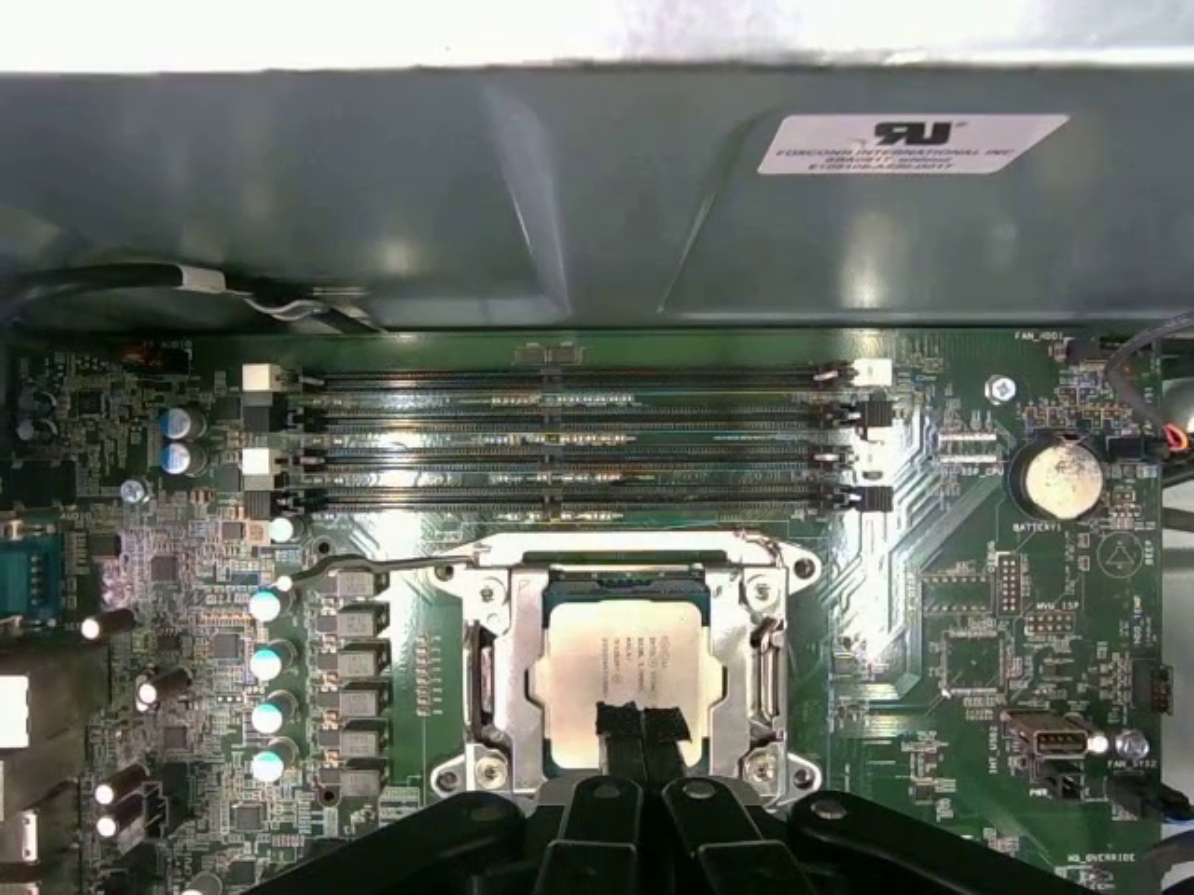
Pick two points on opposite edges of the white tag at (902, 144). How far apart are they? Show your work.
Actual span ≈ 3.0 cm
Endpoints: (771, 144), (1034, 144)
Span in pixels = 1034 − 771 = 263 px
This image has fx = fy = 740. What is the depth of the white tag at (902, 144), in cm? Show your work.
Depth = focal length × actual span ÷ span in pixels = 740 × 3.0 ÷ 263 = 8.4 cm
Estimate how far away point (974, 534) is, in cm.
19.6
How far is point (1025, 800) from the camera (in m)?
0.20
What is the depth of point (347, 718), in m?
0.20
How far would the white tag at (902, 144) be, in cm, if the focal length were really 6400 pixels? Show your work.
Depth = focal length × actual span ÷ span in pixels = 6400 × 3.0 ÷ 263 = 73.0 cm
